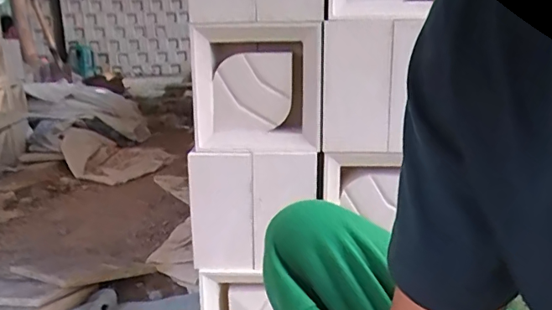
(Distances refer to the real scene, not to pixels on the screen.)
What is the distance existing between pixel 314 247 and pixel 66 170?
2.051m

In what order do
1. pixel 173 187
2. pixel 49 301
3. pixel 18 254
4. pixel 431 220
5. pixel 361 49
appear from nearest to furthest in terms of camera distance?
pixel 431 220, pixel 361 49, pixel 49 301, pixel 18 254, pixel 173 187

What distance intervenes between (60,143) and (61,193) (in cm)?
51.2

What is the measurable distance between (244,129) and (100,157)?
6.048 ft

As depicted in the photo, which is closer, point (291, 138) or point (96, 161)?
point (291, 138)

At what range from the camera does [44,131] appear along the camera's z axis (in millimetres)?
2579

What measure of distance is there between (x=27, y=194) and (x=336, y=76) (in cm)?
166.6

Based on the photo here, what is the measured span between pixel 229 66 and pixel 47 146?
1.913m

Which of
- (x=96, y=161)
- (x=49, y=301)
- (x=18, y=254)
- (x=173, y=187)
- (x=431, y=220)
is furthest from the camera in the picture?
(x=96, y=161)

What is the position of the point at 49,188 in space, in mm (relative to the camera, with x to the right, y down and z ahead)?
(-958, 143, 2103)

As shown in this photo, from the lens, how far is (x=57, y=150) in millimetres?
2433

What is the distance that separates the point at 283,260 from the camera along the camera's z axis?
1.622 feet

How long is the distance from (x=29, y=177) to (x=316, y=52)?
173.6cm

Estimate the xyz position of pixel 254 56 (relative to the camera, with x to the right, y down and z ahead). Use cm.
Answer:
(-3.5, -16.1, 81.6)

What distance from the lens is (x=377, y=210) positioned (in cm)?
82.7

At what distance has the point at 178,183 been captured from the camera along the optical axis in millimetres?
2139

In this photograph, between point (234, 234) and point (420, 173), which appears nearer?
point (420, 173)

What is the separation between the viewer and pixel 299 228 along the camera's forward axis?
50.6 cm

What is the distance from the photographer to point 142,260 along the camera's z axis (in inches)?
52.08

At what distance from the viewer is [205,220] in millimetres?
785

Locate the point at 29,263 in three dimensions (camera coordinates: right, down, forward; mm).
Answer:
(-623, 275, 1260)

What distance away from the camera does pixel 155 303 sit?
1.125 meters

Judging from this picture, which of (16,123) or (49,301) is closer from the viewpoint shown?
(49,301)
